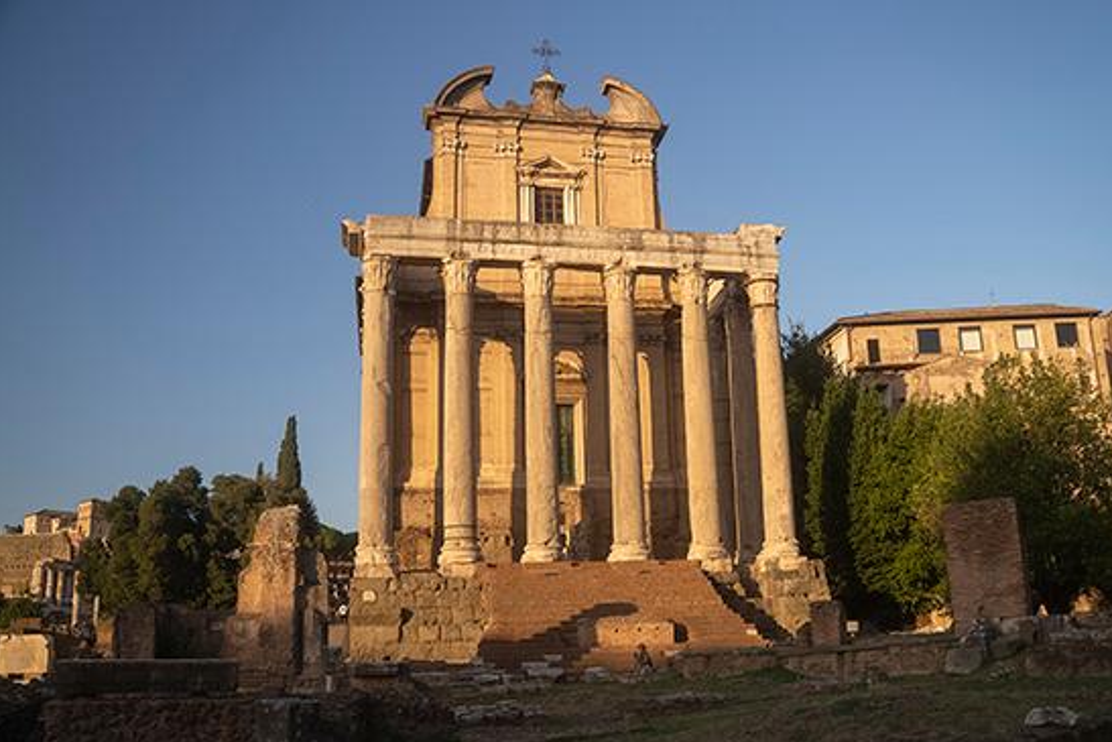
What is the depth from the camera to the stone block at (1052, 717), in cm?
634.0
